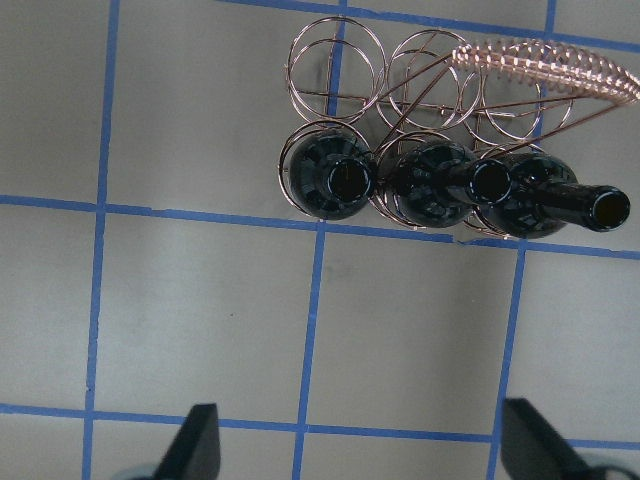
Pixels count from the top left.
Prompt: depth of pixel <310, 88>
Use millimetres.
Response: 509mm

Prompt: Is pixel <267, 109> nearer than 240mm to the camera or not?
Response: No

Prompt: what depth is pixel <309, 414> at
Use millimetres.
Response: 544mm

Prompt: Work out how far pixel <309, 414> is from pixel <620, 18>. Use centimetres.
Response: 57.9cm

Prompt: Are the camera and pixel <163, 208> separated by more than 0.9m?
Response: No

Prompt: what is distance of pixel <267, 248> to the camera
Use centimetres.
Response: 52.3cm

